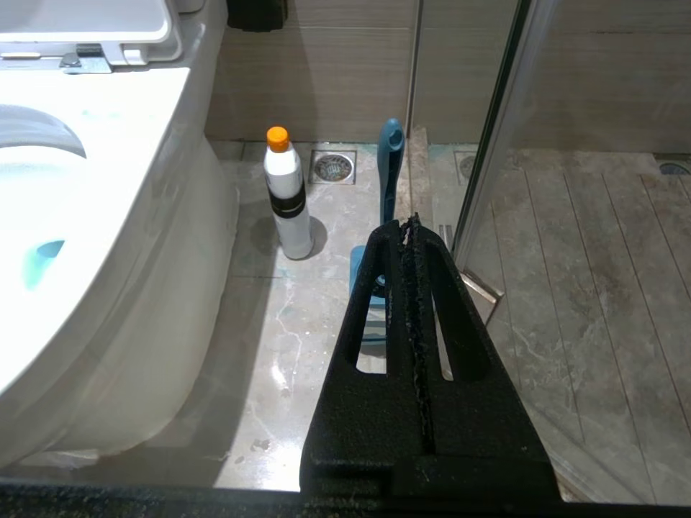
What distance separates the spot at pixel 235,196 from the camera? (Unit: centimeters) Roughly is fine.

Maybe 83 cm.

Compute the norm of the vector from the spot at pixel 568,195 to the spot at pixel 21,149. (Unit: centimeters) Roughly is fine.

Straight line: 80 cm.

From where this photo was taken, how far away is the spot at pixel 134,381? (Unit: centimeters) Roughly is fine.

52 cm, roughly.

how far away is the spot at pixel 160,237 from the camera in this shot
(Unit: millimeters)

Close to 456 mm.

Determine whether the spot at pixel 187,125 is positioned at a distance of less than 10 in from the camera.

nope

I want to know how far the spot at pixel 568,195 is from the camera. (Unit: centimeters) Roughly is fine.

The depth is 79 cm.

